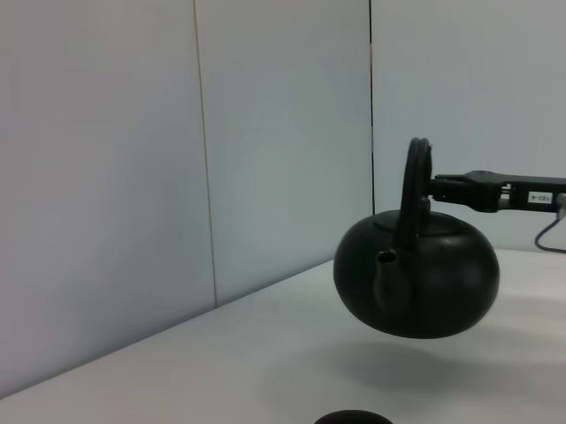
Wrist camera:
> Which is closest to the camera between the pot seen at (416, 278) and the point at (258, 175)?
Weighing the pot seen at (416, 278) against the point at (258, 175) for camera distance, the nearer is the pot seen at (416, 278).
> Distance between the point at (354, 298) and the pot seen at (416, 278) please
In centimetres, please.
distance from the point at (354, 298) to the pot seen at (416, 278) is roughly 5.4 cm
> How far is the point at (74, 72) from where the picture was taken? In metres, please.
The camera sees the point at (74, 72) at a depth of 0.487 m.
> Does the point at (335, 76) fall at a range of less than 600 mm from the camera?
No
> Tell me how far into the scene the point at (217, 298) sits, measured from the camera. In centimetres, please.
Looking through the camera, the point at (217, 298) is about 66.1 cm away.
